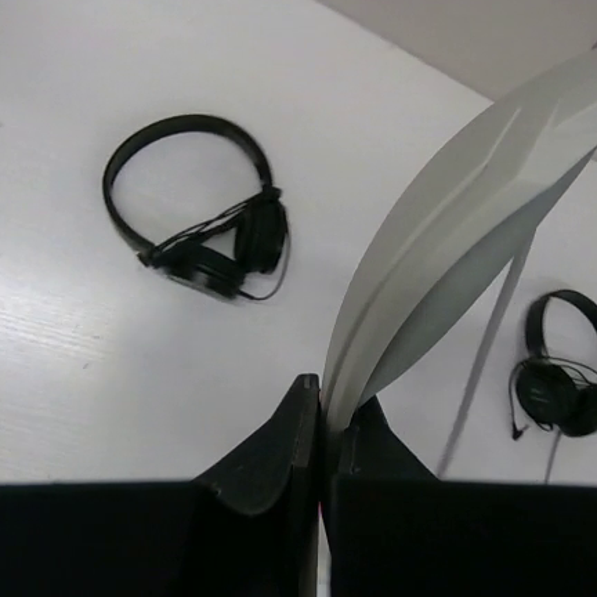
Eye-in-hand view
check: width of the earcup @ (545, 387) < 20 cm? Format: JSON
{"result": true}
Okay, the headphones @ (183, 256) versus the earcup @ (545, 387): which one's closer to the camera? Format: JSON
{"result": "headphones"}
